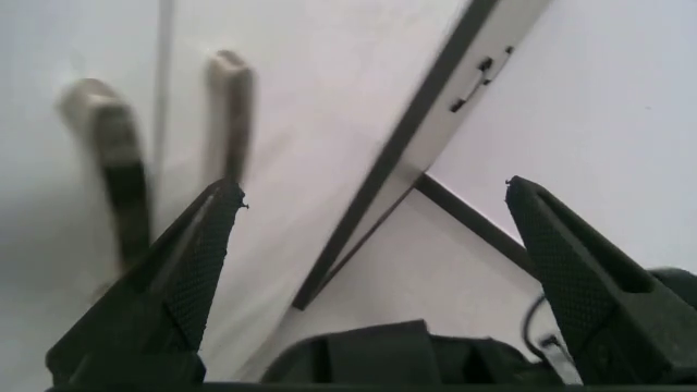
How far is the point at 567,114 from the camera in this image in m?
1.043

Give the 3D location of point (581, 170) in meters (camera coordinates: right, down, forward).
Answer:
(0.734, -0.095, 1.092)

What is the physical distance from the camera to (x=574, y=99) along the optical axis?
1.016m

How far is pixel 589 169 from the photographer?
1.073 metres

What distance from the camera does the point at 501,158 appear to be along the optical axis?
1126 mm

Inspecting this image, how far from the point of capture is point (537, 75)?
0.974 metres

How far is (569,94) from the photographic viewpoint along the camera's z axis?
100.9 centimetres

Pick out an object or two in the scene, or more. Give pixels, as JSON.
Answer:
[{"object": "handles", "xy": [228, 109]}]

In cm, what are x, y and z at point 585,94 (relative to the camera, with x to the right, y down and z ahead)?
(68.5, -30.5, 99.9)

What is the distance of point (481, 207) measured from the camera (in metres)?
1.195

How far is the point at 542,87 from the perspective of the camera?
3.266 feet
